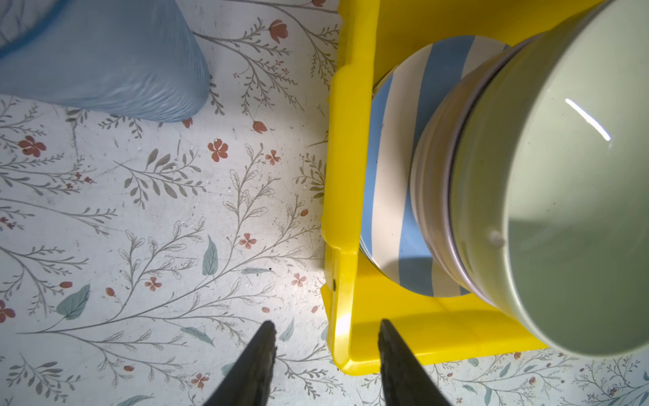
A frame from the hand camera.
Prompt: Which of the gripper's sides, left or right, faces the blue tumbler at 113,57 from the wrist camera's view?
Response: left

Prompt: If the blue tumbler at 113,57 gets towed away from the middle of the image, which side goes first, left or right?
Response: left

